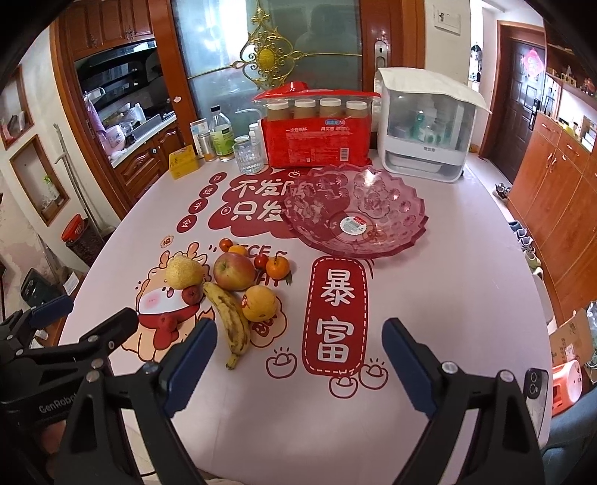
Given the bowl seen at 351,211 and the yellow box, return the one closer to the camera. The bowl sits closer.
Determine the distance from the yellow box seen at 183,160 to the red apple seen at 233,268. ~55.6 cm
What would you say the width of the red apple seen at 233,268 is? I'd put it at 6.9 cm.
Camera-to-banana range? 30.2 cm, roughly.
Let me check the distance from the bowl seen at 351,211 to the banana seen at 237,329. ~33.2 cm
